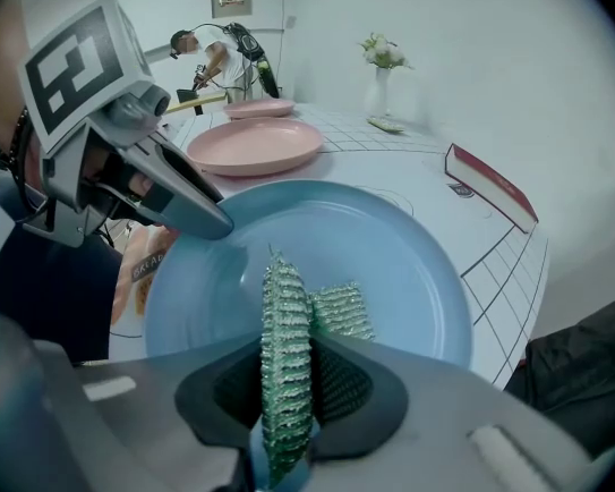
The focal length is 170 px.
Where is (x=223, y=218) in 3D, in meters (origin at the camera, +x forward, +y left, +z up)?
(0.125, 0.066, 0.022)

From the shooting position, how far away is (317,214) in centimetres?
18.6

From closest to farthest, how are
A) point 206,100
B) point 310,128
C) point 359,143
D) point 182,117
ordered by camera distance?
1. point 310,128
2. point 359,143
3. point 206,100
4. point 182,117

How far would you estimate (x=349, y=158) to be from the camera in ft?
1.001

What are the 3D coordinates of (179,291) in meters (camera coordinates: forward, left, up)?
(0.110, 0.098, -0.036)

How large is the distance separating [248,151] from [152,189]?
253 mm

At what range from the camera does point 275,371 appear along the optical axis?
0.062m

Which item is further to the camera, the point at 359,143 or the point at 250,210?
the point at 359,143

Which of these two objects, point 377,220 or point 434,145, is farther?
point 434,145

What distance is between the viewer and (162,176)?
7.7 cm

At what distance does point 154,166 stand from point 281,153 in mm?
243

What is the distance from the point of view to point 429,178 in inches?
11.93

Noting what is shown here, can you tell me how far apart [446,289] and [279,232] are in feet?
0.555

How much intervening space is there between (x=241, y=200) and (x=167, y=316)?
0.401 feet

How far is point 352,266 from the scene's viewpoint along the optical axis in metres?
0.156

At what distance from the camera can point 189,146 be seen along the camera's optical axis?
0.775 feet

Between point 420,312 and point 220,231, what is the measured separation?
0.602 feet

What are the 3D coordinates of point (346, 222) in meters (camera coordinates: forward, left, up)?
(0.184, -0.042, 0.025)

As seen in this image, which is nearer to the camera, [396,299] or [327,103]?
[396,299]

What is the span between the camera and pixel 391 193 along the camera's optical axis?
24.7 cm

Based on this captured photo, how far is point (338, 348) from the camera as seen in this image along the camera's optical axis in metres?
0.075

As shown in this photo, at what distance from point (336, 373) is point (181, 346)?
104 mm

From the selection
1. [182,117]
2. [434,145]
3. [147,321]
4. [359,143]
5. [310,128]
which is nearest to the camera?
[147,321]
